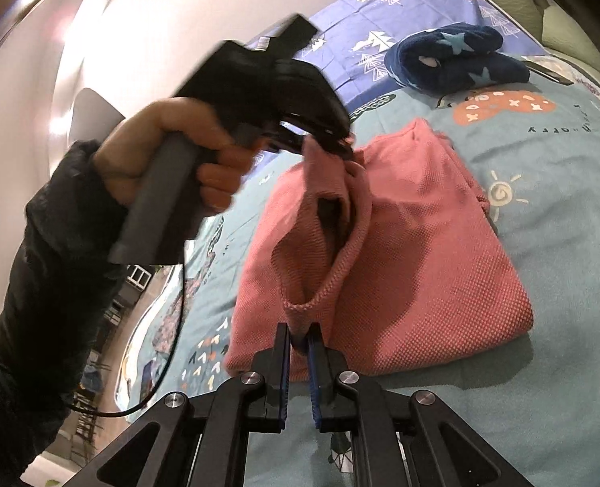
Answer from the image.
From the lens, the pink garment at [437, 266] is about 11 centimetres away.
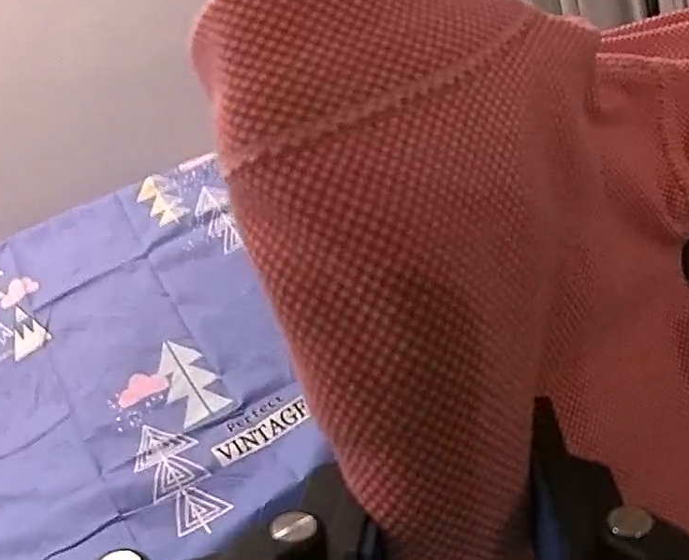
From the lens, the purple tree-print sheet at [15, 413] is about 78 centimetres away.
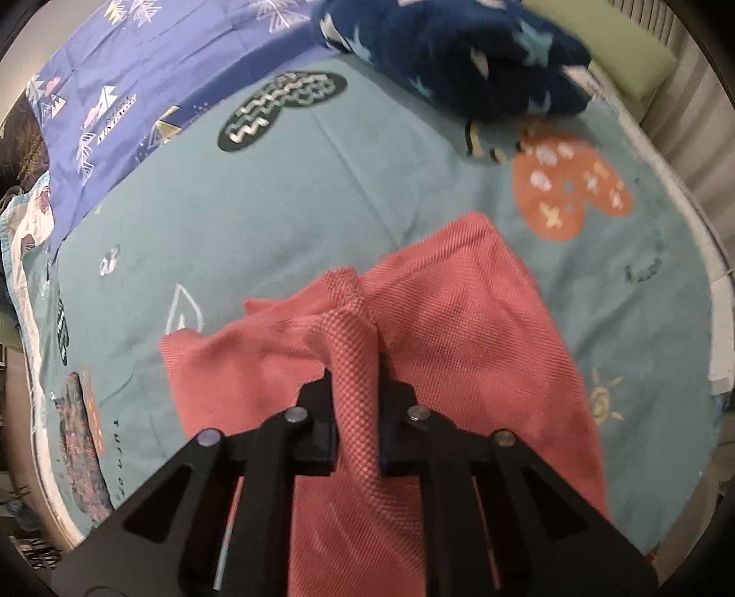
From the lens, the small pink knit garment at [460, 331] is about 13 centimetres away.
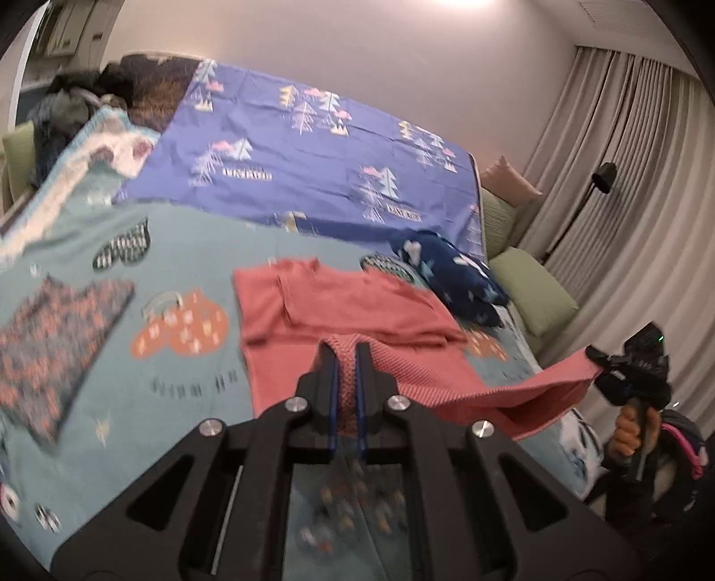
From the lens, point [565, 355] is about 104 centimetres away.
